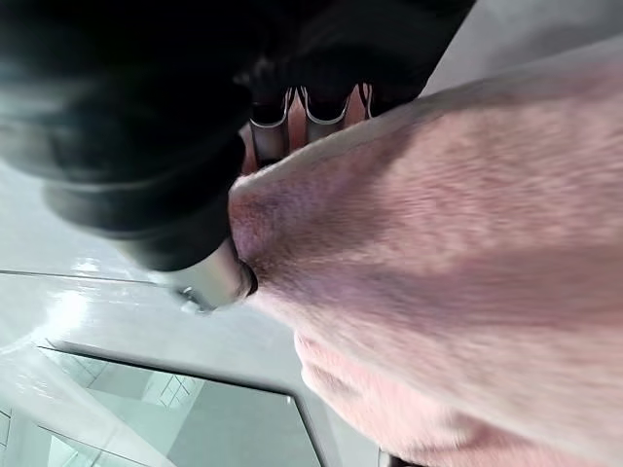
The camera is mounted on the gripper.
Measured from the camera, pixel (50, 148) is 0.059 m away.
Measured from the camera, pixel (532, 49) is 0.176 m away.
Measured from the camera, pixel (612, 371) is 0.077 m away.
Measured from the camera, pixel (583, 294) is 0.088 m away.
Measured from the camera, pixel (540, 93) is 0.093 m away.
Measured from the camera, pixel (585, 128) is 0.088 m away.
